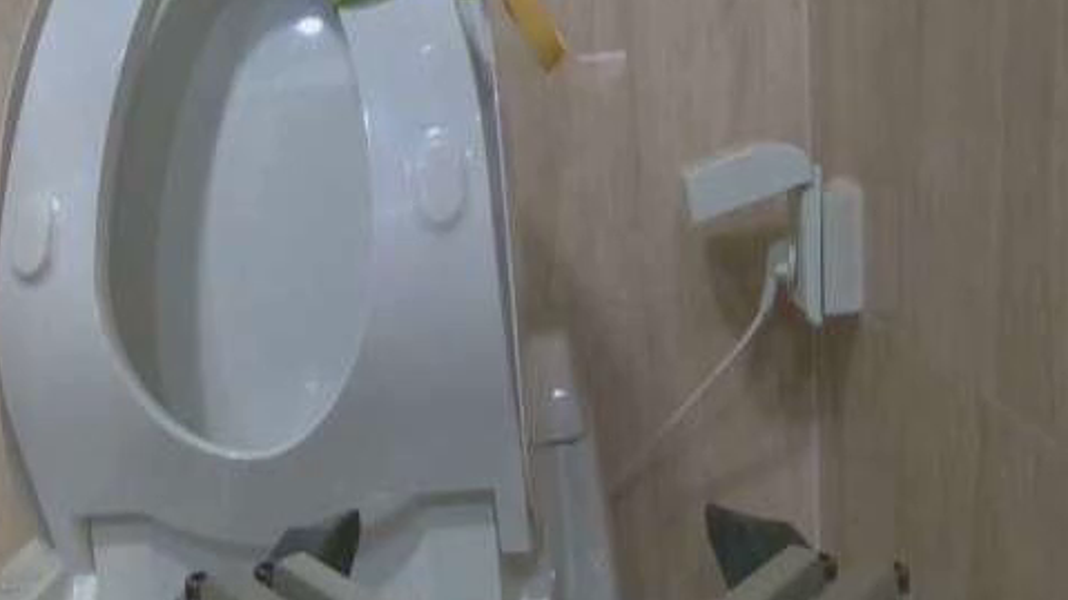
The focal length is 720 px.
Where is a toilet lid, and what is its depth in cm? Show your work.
Location: (257, 337)
Endpoints: (2, 185), (498, 148)
Apparent size = sqrt((498 - 2)^2 + (185 - 148)^2) = 497 px
Real size ≈ 35.6 cm
Distance from the camera = focal length * real size / apparent size = 720 * 35.6 / 497 = 51.6 cm
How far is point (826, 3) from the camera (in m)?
0.72
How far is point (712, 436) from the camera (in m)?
0.84
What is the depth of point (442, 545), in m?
0.52
